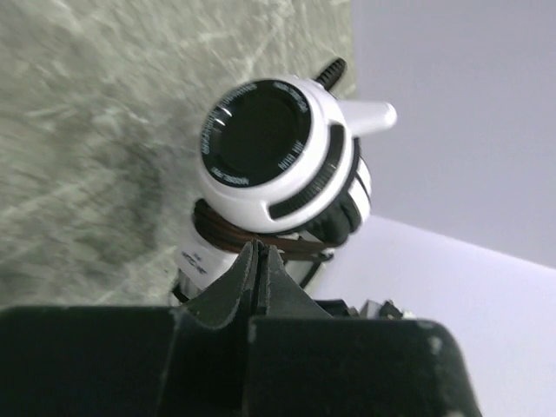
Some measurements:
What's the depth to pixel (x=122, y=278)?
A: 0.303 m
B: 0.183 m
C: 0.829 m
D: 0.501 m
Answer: A
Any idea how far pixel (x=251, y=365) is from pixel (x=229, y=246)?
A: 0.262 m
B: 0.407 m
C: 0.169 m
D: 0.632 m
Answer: C
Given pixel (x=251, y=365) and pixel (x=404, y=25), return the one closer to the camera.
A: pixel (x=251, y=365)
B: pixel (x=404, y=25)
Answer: A
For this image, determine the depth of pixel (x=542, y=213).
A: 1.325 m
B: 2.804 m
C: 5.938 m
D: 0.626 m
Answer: D
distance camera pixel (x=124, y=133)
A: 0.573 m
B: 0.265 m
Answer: B
